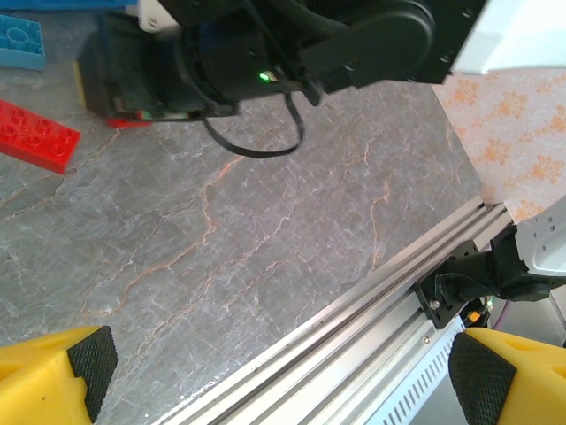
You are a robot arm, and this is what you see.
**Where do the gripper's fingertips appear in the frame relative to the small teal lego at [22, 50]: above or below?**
below

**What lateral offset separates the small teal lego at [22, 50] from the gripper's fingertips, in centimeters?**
left 20.7 centimetres

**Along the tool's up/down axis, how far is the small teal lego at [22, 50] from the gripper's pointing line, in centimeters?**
up 6.9 centimetres

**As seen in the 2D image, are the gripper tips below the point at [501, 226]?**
yes

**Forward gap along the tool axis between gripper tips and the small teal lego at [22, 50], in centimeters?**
22.9 centimetres

